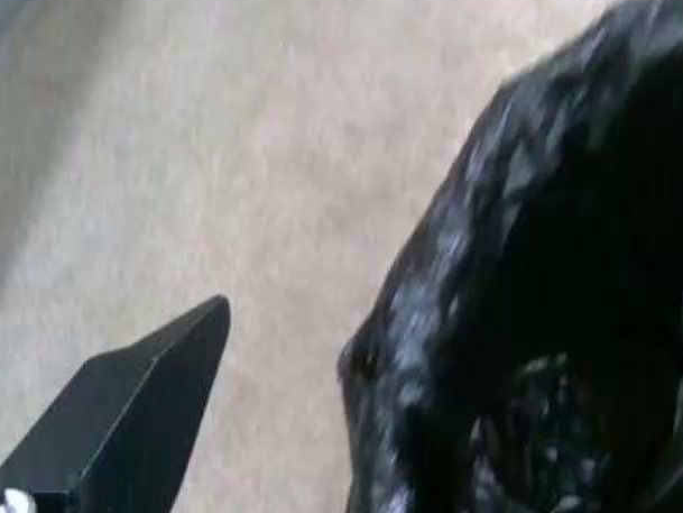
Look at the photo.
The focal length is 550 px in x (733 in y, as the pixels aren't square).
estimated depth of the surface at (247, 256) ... 0.45 m.
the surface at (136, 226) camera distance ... 0.47 m.
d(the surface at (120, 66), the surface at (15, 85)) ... 0.09 m.
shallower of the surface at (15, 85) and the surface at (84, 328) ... The surface at (84, 328).
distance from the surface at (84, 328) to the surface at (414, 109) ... 0.30 m.
